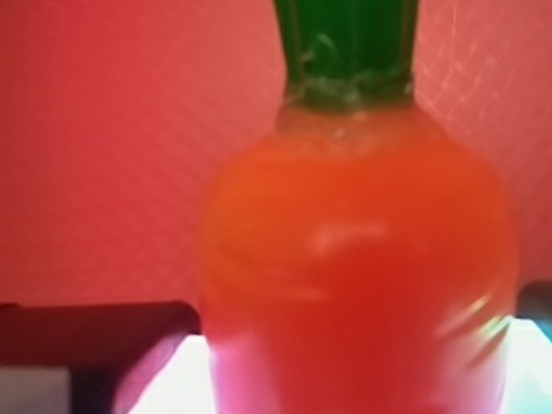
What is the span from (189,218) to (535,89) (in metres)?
0.14

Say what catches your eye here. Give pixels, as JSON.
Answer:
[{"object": "carrot", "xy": [356, 314]}]

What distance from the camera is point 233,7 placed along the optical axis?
0.20 m

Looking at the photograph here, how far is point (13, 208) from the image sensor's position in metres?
0.22

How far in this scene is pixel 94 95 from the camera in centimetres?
20.9

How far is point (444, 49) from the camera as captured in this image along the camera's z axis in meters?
0.18

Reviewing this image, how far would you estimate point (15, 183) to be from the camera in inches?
8.68

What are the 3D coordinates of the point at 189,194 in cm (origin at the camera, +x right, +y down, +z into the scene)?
(-3.4, -0.5, 20.8)

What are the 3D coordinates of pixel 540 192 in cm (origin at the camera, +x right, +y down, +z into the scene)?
(9.7, -0.4, 18.5)

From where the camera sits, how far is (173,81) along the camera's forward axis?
0.665 ft

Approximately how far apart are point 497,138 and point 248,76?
96mm

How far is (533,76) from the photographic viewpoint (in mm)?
179

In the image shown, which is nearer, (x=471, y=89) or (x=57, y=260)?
(x=471, y=89)

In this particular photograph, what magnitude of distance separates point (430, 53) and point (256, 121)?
0.231 ft

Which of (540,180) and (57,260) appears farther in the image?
(57,260)

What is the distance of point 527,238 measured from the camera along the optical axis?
0.616 ft

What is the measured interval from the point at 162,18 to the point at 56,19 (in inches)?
1.74
